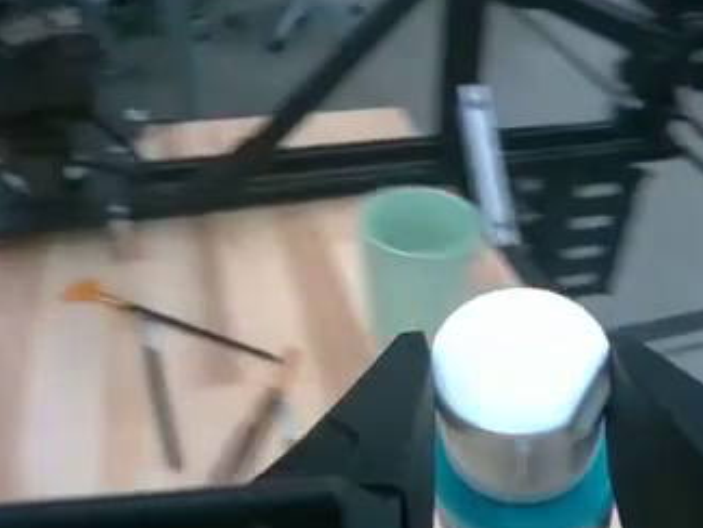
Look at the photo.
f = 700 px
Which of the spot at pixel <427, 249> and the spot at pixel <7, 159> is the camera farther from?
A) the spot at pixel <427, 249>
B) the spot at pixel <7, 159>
B)
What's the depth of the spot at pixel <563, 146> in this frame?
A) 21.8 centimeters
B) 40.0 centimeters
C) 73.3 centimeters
C)
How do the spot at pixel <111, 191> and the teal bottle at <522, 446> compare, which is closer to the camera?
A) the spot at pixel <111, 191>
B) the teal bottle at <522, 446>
B)
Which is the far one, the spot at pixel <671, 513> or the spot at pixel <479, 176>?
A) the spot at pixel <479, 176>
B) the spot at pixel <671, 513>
A)
